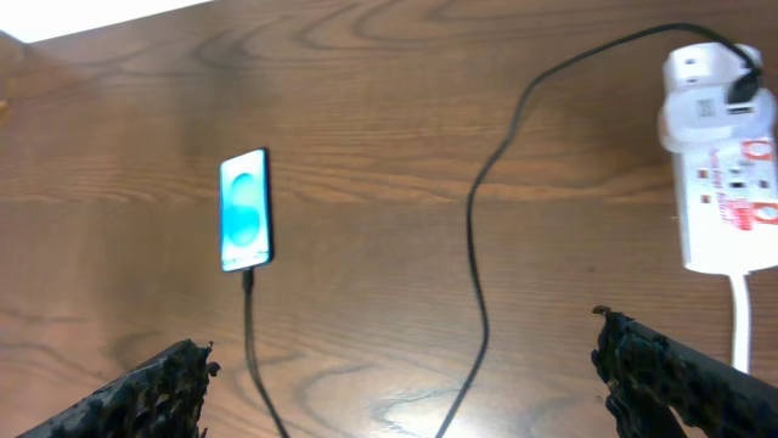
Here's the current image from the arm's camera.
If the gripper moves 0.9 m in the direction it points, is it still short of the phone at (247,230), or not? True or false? False
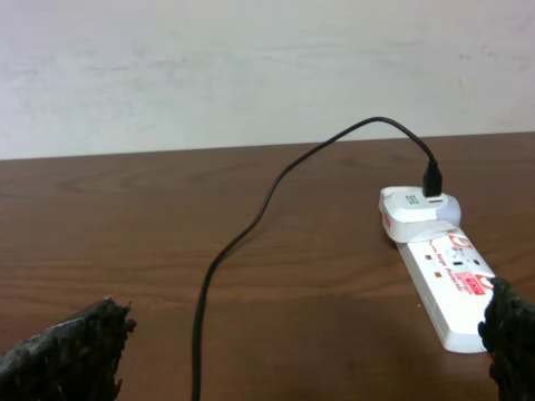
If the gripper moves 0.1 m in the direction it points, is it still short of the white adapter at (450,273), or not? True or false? True
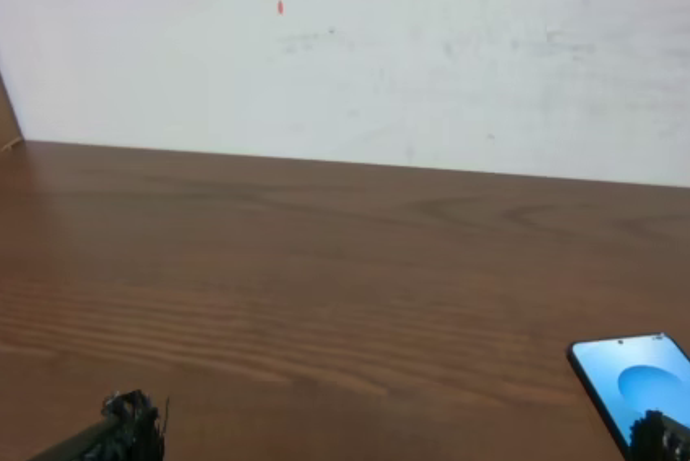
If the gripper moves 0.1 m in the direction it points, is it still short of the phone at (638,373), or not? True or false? True
